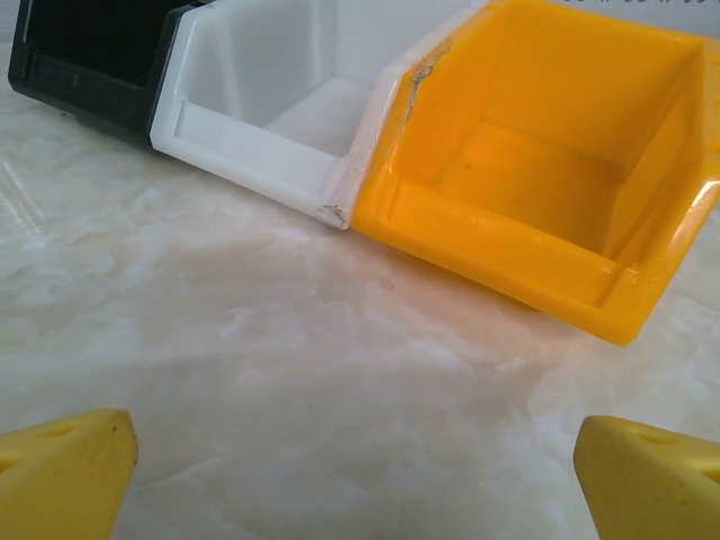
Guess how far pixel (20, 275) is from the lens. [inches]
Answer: Roughly 8.2 inches
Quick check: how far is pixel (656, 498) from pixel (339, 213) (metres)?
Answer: Roughly 0.150 metres
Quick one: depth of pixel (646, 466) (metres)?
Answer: Roughly 0.073 metres
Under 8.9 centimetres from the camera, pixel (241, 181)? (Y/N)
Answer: N
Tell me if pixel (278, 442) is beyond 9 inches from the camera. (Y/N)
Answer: N
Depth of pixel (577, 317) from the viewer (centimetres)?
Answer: Roughly 16.7 centimetres
